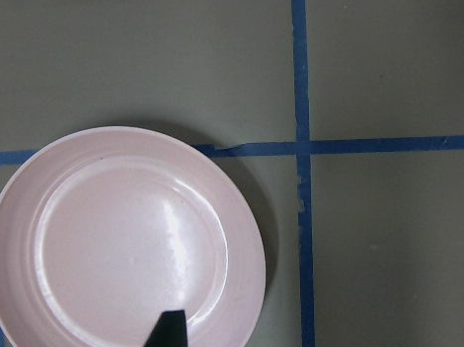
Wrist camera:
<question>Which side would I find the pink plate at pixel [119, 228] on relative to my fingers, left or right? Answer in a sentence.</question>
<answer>I'm going with left.</answer>
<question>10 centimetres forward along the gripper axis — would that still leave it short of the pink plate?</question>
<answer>Yes.</answer>
